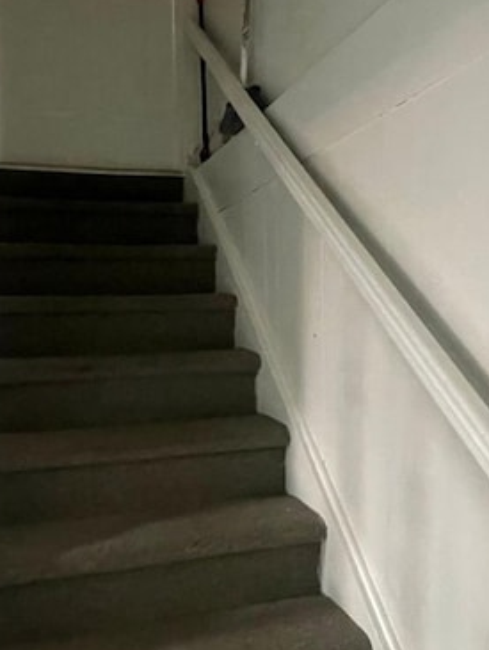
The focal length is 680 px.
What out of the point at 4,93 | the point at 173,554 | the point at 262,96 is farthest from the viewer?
the point at 4,93

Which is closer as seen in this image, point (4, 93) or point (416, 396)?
point (416, 396)

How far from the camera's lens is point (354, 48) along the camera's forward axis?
5.42ft

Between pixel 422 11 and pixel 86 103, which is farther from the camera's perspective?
pixel 86 103

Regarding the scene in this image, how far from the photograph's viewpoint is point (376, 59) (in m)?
1.56

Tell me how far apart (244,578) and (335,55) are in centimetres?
132

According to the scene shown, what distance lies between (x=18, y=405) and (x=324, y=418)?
0.86m

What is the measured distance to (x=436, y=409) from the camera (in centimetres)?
132

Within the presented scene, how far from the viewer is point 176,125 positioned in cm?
338

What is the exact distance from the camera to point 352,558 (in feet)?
5.20

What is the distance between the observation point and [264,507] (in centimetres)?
177

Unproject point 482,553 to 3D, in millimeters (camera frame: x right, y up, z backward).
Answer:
(419, -408, -1195)

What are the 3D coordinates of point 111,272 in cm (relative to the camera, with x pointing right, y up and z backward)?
(-48, 18, -242)

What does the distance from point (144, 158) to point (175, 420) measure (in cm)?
173

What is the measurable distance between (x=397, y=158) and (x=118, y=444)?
1.00 meters

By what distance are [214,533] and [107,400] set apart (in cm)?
56

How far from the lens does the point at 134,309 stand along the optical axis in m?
2.23

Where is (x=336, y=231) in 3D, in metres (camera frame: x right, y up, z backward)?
(0.20, 0.20, -1.50)

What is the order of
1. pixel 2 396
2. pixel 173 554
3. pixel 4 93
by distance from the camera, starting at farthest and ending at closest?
1. pixel 4 93
2. pixel 2 396
3. pixel 173 554

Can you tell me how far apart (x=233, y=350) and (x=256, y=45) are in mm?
1085

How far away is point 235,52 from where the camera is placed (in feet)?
9.07

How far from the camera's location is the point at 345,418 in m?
1.68

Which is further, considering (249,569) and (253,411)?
(253,411)
